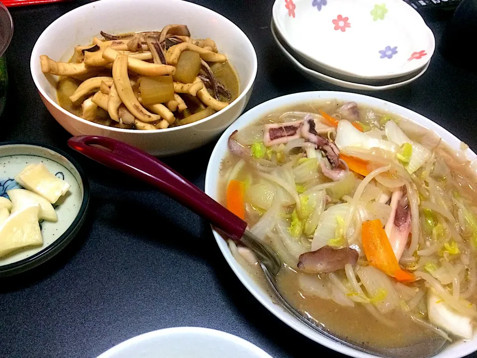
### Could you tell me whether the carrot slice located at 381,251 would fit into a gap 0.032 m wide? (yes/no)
yes

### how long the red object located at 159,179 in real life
0.124 m

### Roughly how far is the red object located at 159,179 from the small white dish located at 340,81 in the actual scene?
0.229 m

